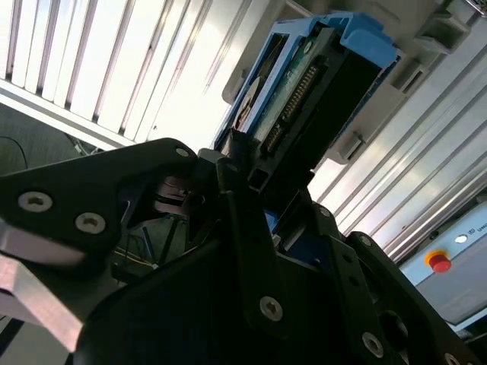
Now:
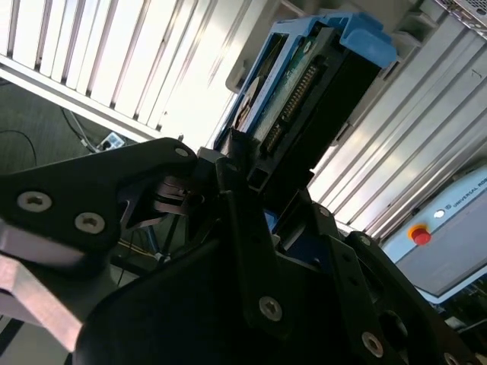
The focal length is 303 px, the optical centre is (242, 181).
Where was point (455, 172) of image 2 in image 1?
[480, 191]
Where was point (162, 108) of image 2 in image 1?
[151, 122]
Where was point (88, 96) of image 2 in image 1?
[67, 108]
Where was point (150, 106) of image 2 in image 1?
[137, 119]
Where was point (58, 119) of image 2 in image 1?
hidden
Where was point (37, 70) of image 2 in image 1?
[9, 80]
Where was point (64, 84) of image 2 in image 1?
[40, 95]
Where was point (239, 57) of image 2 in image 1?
[238, 63]
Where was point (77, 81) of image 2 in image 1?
[55, 92]
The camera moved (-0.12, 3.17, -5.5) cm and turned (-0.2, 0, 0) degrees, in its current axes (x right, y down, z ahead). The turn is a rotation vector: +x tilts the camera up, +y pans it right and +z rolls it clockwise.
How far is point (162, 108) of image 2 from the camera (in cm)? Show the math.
In image 1: (151, 122)
Lens distortion: small
Without the rotation = (151, 122) rotated by (0.2, 0, 0) degrees = (151, 121)
Shift in y = 121 - 108 = 13 px
Pixels from centre = 121 - 181 = -60 px
Depth = (focal length * move down - pixels from centre * move ahead) / shift = (303 * 3.17 - (-60) * (-5.5)) / 13 = (960.51 - 330) / 13 = 630.51 / 13 = 48.5 cm
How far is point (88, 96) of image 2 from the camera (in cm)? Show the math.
In image 1: (67, 108)
Lens distortion: small
Without the rotation = (67, 108) rotated by (0.2, 0, 0) degrees = (67, 107)
Shift in x = 67 - 88 = -21 px
Pixels from centre = 67 - 242 = -175 px
Depth = (focal length * move right - pixels from centre * move ahead) / shift = (303 * (-0.12) - (-175) * (-5.5)) / (-21) = (-36.36 - 962.5) / (-21) = -998.86 / (-21) = 47.6 cm
